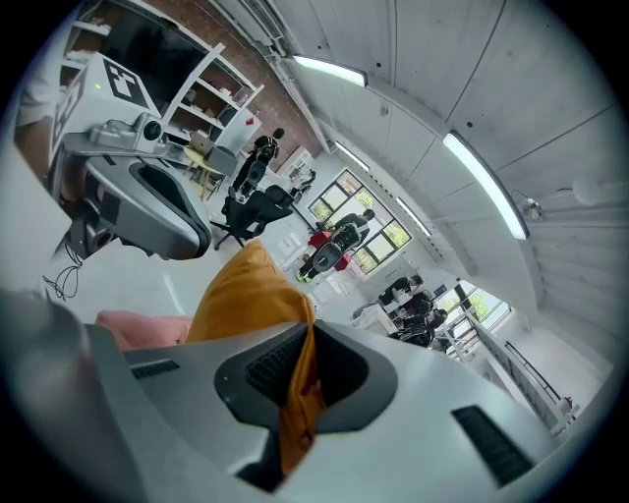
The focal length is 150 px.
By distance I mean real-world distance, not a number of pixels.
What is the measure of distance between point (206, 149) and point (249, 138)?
5.174 ft

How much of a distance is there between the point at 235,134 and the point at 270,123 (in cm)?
128.6

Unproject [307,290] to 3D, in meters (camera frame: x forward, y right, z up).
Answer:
(2.591, -0.143, -0.721)

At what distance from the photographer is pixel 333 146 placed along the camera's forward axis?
4624 millimetres

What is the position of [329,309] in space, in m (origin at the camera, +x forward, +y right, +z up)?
(2.674, 0.275, -1.132)

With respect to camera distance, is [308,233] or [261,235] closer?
[261,235]

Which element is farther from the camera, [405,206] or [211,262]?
[405,206]

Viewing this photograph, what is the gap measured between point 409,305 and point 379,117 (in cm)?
518.8

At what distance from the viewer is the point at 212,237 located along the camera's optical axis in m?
1.707

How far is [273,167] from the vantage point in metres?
4.263

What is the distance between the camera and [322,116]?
9.937ft

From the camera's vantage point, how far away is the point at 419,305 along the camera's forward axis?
421.4 cm

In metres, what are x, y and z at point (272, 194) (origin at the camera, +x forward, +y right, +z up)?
(1.355, -0.410, 0.541)

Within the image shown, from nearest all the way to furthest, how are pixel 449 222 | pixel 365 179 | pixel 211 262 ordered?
1. pixel 211 262
2. pixel 449 222
3. pixel 365 179

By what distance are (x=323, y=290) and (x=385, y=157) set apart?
10.358 feet

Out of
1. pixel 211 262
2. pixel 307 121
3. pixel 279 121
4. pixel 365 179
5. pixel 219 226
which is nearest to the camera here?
pixel 211 262

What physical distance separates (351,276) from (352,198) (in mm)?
2793

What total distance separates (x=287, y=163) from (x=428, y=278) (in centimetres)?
604.9

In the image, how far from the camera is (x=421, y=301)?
4.213 meters

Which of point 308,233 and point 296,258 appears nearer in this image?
point 296,258

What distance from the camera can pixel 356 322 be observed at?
8.454 feet

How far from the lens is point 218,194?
240.9 centimetres

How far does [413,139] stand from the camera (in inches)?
64.28
